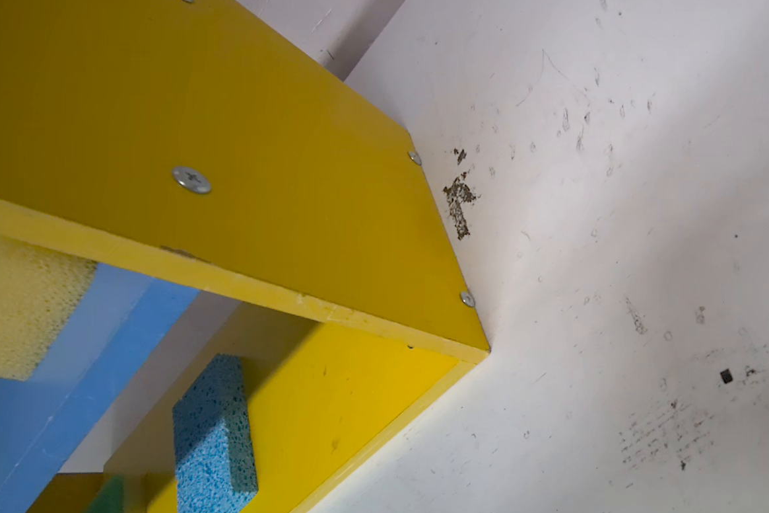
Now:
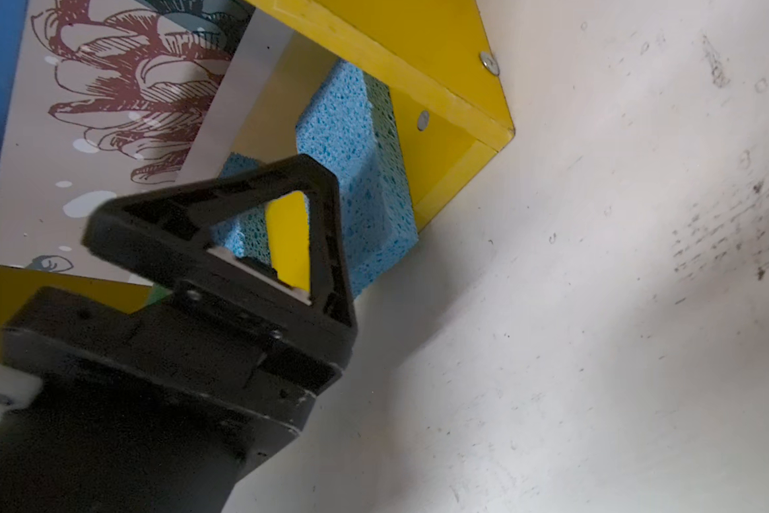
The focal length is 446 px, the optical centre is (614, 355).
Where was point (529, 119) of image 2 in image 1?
[502, 341]
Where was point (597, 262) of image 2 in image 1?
[564, 454]
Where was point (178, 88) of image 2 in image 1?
hidden
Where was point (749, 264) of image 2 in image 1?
[674, 458]
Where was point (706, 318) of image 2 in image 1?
[649, 498]
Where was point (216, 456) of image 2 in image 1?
moved
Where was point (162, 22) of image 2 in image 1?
hidden
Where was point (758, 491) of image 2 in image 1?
out of view
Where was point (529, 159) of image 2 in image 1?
[503, 372]
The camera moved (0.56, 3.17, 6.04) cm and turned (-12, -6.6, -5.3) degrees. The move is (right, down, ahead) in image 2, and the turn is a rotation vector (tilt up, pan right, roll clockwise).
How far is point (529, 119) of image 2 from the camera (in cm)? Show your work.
Match in image 1: (502, 341)
Lens distortion: small, but non-square pixels can throw off triangulation
Depth ≈ 19.8 cm
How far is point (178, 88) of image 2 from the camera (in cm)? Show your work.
Match in image 1: hidden, so can't triangulate
Depth ≈ 46.6 cm
